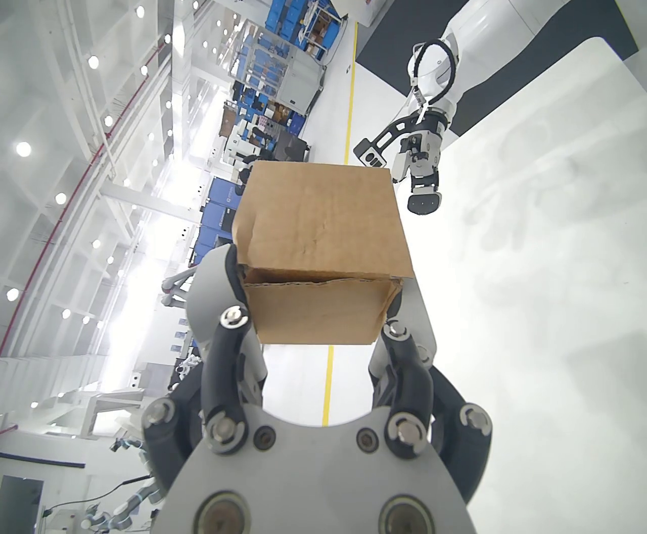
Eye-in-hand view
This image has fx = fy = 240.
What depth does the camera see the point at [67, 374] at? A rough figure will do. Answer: 657 centimetres
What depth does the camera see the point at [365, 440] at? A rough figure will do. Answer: 6 centimetres
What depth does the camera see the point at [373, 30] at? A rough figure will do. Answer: 90 centimetres
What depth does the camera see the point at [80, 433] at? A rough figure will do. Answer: 644 centimetres
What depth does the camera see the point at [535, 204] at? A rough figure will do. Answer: 46 centimetres
